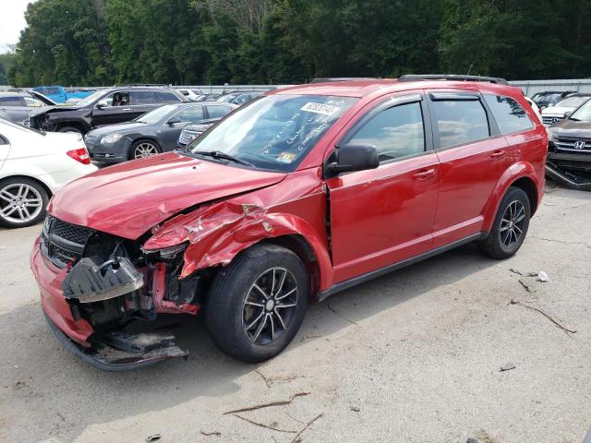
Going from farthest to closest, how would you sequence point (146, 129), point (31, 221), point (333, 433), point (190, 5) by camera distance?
point (190, 5)
point (146, 129)
point (31, 221)
point (333, 433)

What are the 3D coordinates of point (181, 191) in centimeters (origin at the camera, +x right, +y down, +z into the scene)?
(-72, -19, 313)

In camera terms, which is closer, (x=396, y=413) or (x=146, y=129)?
(x=396, y=413)

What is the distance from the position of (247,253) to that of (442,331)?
1.70 meters

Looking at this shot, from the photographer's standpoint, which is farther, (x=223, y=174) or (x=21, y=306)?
(x=21, y=306)

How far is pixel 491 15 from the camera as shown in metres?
34.6

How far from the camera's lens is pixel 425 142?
4.19m

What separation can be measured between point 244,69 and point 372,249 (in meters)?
56.3

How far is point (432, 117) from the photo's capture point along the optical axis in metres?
4.27

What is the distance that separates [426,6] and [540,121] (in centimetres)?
4266

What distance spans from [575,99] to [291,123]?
56.7 feet

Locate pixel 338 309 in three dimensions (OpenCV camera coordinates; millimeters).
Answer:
(359, 736, 4168)

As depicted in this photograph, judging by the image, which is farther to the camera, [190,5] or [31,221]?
[190,5]

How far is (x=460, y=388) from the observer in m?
3.12

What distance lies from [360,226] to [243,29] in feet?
187

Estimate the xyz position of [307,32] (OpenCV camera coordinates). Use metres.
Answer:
(1.18, -19.36, 51.19)

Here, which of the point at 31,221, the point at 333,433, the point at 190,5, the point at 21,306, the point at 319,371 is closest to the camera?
the point at 333,433

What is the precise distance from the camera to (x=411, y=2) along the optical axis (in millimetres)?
43156

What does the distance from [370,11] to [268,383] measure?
149 ft

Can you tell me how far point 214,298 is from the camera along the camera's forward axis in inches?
120

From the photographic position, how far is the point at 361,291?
177 inches

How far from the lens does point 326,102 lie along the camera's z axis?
12.8 feet

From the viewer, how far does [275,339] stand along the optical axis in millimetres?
3383
